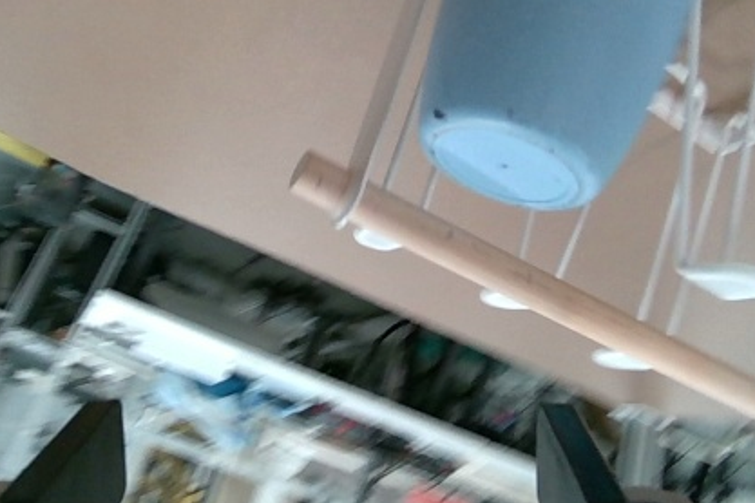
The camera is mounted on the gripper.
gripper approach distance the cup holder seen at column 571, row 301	8.0 cm
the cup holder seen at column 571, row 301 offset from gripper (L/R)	Right 7.8 cm
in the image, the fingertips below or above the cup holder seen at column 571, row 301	Below
